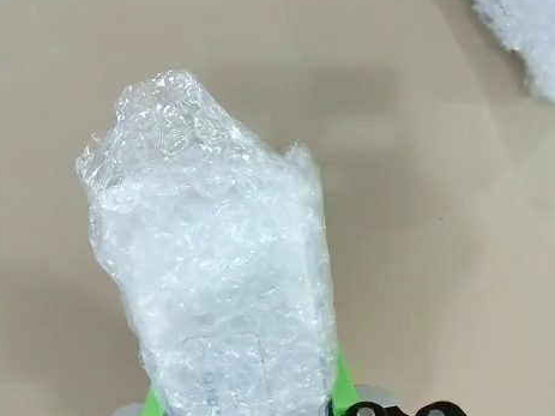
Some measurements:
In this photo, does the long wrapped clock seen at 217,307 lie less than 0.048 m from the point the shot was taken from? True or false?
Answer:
False
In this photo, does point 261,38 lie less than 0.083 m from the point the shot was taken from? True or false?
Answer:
False
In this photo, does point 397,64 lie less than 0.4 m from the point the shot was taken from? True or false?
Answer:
True
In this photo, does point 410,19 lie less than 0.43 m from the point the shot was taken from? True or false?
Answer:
True
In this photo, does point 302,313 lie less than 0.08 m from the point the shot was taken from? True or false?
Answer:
False
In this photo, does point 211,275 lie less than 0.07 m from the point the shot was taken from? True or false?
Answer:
False
